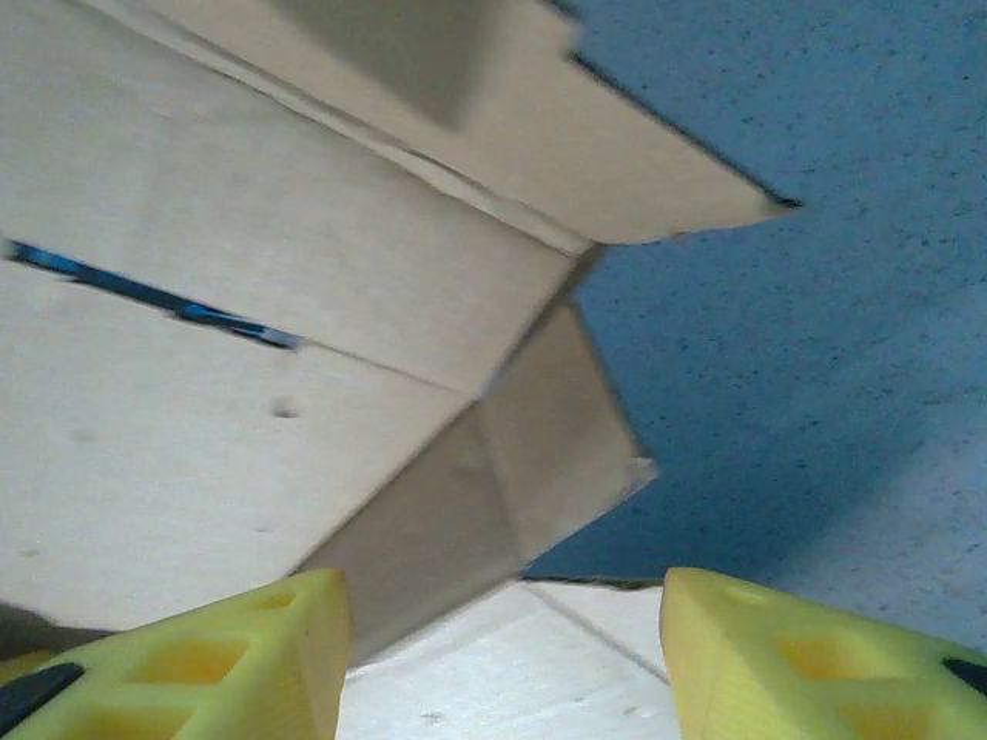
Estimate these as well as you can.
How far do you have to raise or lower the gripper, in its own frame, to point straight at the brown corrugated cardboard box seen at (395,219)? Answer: up 47 mm
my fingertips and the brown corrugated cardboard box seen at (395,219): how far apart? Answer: 75 mm
